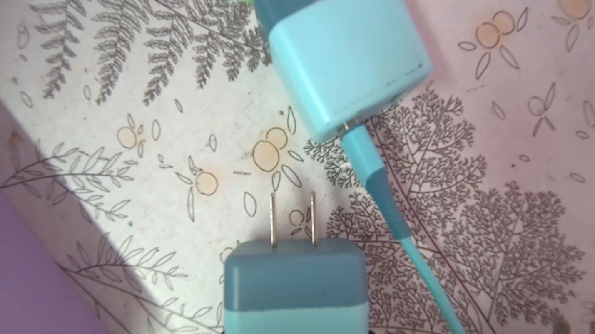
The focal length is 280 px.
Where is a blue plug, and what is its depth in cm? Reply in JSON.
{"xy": [297, 283], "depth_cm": 7.7}
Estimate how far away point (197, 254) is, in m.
0.104
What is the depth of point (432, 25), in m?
0.108
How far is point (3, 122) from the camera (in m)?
0.105
